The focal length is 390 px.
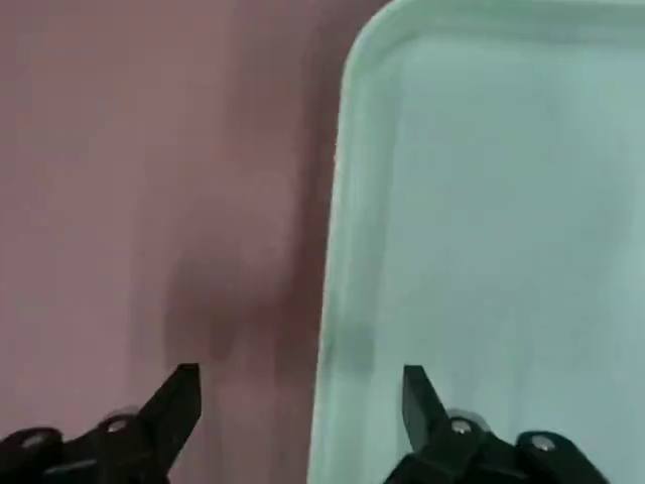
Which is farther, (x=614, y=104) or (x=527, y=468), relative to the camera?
(x=614, y=104)

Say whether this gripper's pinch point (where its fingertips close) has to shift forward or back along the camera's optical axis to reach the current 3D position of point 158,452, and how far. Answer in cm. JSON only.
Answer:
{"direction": "back", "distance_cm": 4.9}

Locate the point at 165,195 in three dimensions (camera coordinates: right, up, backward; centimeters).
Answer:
(-6.6, 2.2, -16.2)

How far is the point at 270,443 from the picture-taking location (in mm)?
172

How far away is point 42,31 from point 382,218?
156mm

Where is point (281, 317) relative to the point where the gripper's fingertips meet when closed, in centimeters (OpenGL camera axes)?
(-1.0, 2.1, -1.0)

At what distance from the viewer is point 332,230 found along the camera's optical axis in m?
0.157

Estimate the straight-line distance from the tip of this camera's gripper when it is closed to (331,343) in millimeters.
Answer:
18

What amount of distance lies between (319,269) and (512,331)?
0.084m

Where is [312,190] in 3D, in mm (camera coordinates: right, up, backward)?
(-5, 23, -159)

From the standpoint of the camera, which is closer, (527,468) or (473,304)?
(527,468)

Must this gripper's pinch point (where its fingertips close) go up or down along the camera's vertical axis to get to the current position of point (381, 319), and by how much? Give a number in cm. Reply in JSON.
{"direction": "up", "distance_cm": 2.1}

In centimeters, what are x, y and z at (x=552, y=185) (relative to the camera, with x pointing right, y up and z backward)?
(9.1, 2.5, -15.5)

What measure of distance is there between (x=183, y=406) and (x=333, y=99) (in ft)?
0.407

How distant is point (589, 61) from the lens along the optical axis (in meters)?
0.149

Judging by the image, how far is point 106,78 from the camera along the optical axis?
0.158 meters

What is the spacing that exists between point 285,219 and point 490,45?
0.104m

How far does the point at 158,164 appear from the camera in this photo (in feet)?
0.527

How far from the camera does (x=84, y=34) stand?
156mm

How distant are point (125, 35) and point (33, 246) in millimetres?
97

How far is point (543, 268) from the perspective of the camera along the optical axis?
0.159 metres

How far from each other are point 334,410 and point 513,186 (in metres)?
0.120

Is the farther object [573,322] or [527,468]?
[573,322]

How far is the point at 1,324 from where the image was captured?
0.172 metres

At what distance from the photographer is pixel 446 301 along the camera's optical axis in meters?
0.162
